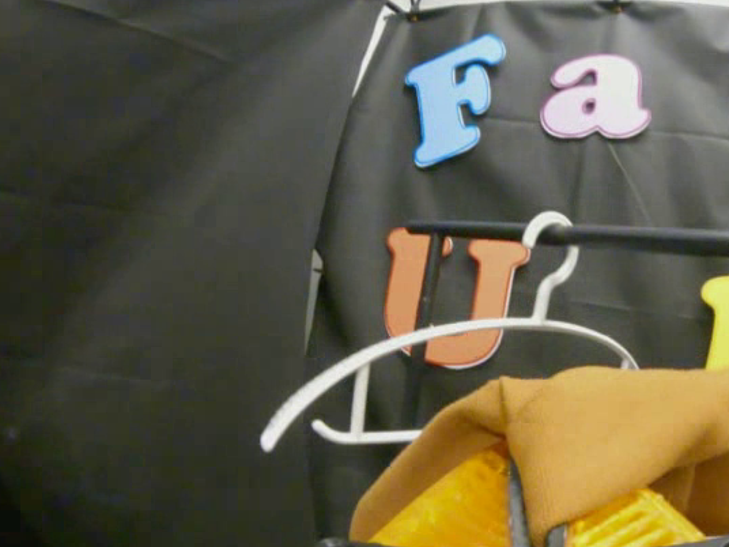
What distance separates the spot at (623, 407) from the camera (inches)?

4.4 in

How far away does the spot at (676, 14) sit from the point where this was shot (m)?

0.568 m

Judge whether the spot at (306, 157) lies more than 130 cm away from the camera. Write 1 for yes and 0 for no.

0

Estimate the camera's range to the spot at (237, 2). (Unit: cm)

74.7 cm

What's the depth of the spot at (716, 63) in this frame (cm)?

51.7 cm

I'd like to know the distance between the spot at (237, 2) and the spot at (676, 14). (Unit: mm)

939 mm

